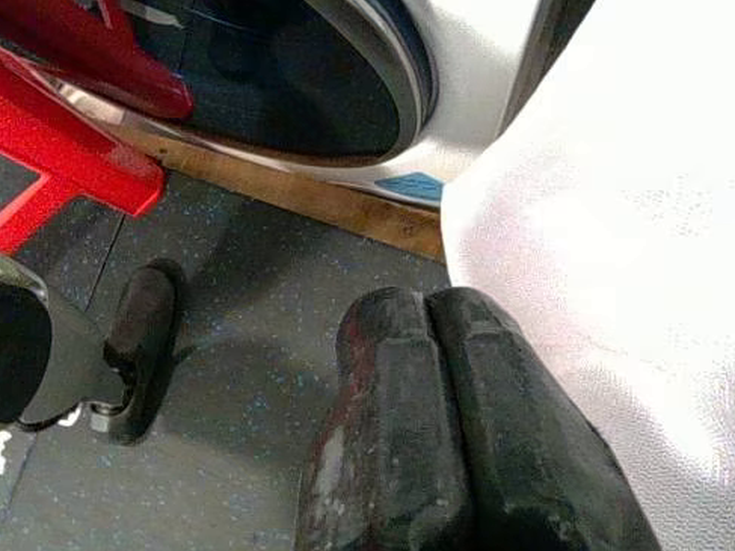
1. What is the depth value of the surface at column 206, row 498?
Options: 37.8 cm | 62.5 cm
62.5 cm
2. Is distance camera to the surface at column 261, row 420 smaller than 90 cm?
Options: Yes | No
Yes
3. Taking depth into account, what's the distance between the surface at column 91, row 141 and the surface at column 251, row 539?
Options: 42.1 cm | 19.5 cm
42.1 cm
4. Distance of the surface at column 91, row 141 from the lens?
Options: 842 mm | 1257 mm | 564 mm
564 mm
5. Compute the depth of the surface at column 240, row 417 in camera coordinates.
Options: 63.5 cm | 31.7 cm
63.5 cm
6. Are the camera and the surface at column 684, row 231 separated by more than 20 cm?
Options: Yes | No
No
